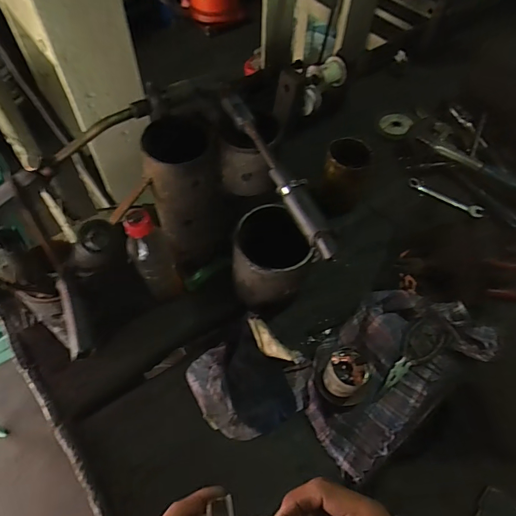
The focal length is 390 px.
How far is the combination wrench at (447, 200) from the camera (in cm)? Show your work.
Edge pixels: (408, 182), (484, 215)
Physical span across the view: about 15.7 cm
Apparent span = sqrt((484 - 408)^2 + (215 - 182)^2) = 83 px
Distance = focal length * physical span / apparent span = 390 * 15.7 / 83 = 73.8 cm
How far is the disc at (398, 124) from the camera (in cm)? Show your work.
Edge pixels: (378, 123), (413, 123)
Physical span across the view: about 7.5 cm
Apparent span = 413 - 378 = 35 px
Distance = focal length * physical span / apparent span = 390 * 7.5 / 35 = 83.6 cm
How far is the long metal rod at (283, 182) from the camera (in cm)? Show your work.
Edge pixels: (230, 94), (333, 258)
Physical span across the view: about 22.1 cm
Apparent span = sqrt((333 - 230)^2 + (258 - 94)^2) = 194 px
Distance = focal length * physical span / apparent span = 390 * 22.1 / 194 = 44.4 cm
